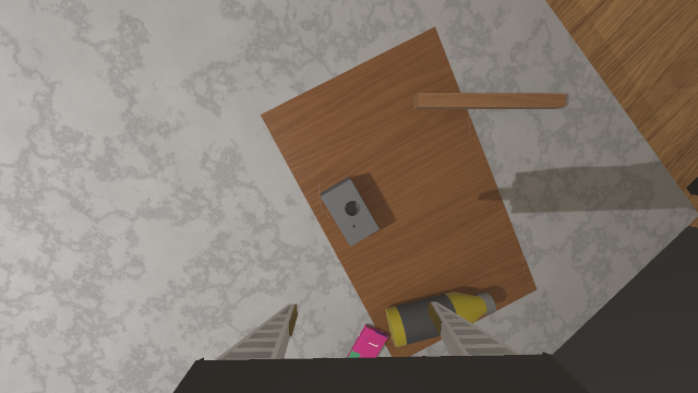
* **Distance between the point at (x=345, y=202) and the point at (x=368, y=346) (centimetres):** 24cm
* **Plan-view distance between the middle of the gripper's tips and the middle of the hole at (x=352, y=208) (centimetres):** 2cm
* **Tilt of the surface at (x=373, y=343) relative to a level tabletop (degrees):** 0 degrees
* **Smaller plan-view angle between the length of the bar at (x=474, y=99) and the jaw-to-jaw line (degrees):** 1 degree
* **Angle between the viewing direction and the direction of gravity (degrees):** 10 degrees
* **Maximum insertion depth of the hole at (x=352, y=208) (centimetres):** 2cm
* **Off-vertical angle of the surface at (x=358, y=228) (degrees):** 89 degrees
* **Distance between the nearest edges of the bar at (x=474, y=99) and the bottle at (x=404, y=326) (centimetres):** 27cm
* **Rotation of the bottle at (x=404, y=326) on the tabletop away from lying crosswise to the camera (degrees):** 12 degrees
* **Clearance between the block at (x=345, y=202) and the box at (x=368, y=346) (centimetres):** 15cm
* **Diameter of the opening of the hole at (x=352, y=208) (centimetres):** 2cm
